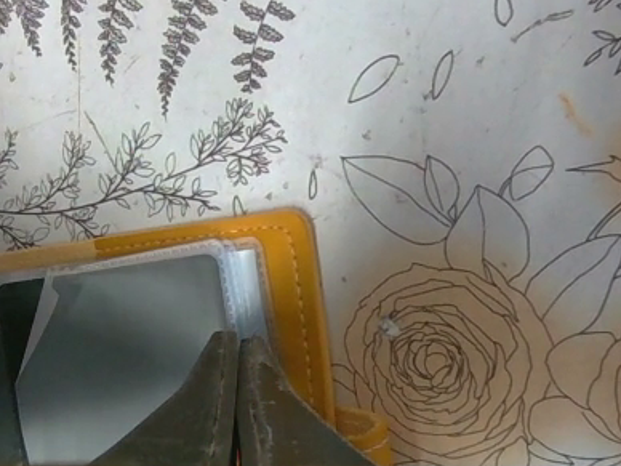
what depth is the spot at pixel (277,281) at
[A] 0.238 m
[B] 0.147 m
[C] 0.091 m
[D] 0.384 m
[B]

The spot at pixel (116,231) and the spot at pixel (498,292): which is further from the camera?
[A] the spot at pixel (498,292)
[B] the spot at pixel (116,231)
[B]

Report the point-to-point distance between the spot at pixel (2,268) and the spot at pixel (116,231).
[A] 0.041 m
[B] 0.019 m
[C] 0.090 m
[A]

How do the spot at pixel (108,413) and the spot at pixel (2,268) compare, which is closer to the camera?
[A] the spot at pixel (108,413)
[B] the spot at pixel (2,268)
[A]

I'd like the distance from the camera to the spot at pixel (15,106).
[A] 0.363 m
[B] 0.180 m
[B]

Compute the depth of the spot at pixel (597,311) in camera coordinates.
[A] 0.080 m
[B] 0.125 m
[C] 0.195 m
[B]

